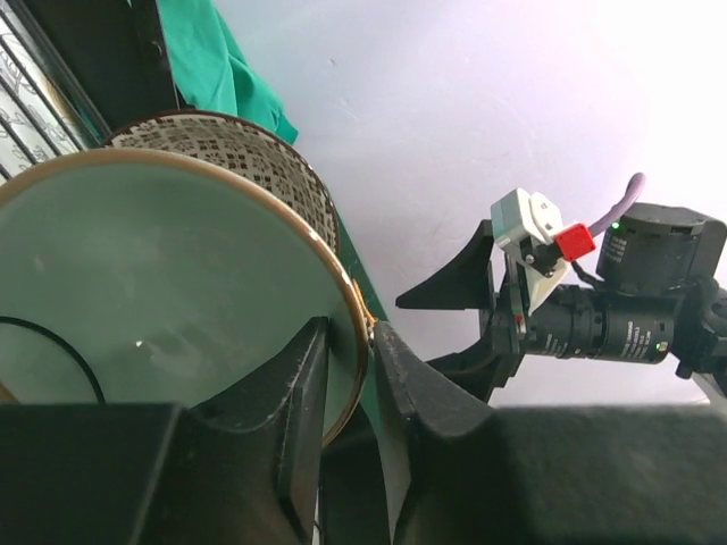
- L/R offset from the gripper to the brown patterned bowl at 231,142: Left 4 cm.
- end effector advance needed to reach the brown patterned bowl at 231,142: 6 cm.
